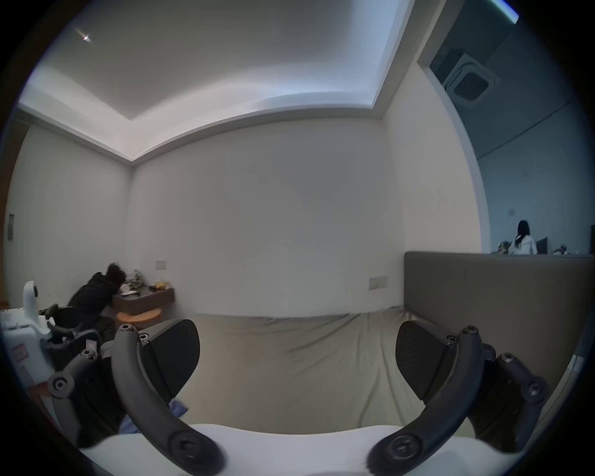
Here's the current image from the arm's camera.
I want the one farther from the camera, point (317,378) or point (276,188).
Point (276,188).
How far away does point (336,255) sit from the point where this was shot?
Roughly 1.42 m.
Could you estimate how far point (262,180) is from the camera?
Roughly 1.49 m.
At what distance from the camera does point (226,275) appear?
Roughly 1.47 m.
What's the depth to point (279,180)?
Roughly 1.48 m.
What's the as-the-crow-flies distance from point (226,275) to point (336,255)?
Roughly 0.98 m.
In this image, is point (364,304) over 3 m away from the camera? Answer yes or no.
No.
